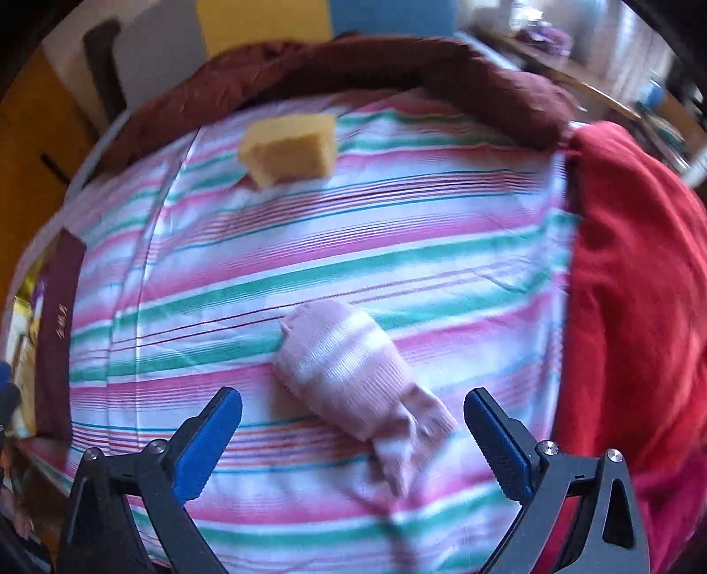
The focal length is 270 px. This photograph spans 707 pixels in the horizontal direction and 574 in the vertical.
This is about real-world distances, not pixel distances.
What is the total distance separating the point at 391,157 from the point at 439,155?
0.158ft

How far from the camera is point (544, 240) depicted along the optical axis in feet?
0.574

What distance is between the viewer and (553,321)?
0.150 meters

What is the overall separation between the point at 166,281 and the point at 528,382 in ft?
0.919

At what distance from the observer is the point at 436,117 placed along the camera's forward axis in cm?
24.5

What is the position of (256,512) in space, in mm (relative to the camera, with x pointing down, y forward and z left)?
(128, 127, 61)

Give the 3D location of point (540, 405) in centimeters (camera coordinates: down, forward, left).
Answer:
(6.1, 13.3, -11.8)

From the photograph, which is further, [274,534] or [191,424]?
[274,534]

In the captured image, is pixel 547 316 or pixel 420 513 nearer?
pixel 420 513

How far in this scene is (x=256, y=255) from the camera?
0.193 meters

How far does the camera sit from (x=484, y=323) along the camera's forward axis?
165 millimetres

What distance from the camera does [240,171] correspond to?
0.741ft

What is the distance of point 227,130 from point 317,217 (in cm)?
21.1

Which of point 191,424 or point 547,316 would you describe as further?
point 547,316

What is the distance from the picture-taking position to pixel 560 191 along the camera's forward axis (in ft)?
0.605

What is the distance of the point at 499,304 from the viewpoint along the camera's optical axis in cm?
16.9

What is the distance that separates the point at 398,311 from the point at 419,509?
0.125 metres

